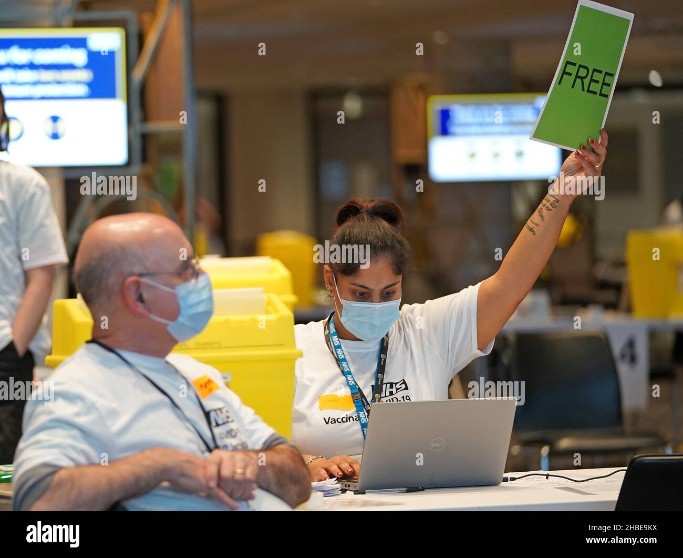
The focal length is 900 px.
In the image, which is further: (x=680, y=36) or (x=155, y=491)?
(x=680, y=36)

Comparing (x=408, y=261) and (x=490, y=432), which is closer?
(x=490, y=432)

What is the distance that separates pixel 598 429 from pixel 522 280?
82.6 inches

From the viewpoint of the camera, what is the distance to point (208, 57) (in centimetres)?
1127

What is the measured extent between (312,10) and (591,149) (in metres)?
6.86

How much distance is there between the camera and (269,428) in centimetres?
183

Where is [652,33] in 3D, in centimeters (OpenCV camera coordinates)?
(335, -264, 967)

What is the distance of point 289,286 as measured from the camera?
3.13m

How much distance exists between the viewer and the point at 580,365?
414 cm

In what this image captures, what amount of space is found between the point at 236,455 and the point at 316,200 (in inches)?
526

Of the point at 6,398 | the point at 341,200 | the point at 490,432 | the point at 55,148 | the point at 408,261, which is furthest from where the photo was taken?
the point at 341,200

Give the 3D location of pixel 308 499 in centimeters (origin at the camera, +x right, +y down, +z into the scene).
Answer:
(-7, 45, 182)

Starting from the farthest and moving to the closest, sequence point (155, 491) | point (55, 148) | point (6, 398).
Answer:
point (55, 148)
point (6, 398)
point (155, 491)

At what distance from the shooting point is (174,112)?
5.50m

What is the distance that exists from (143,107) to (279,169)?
8799 mm

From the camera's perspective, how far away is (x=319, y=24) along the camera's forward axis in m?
9.31

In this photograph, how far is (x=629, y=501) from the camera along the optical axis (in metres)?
1.91

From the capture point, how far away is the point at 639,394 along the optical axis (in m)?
5.43

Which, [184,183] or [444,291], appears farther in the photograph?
[444,291]

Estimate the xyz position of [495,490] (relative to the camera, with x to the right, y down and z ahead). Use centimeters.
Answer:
(34, 47, 201)

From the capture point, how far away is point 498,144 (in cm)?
889

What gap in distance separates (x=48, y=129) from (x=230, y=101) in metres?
10.4

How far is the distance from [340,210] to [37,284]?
3.76 feet
